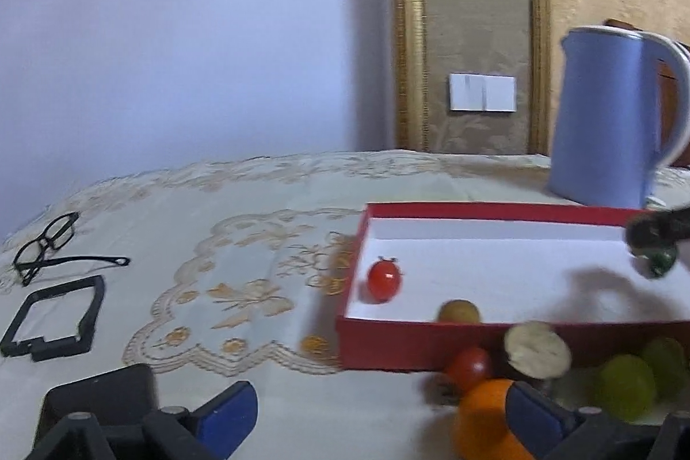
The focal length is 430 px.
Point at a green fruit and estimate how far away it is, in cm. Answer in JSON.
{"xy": [625, 387], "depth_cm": 17.9}
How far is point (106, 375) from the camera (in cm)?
21.3
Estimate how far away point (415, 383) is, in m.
0.226
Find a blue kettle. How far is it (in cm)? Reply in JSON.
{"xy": [606, 153], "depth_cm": 45.5}
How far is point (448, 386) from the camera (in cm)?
21.0
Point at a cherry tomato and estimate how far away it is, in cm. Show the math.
Location: (382, 280)
Opposite edges: (382, 302), (385, 259)
Span in the image = sqrt((385 - 382)**2 + (302 - 259)**2) = 43 px
Real span ~ 2.9 cm
Depth = focal length * real span / span in the image = 430 * 2.9 / 43 = 29.0 cm
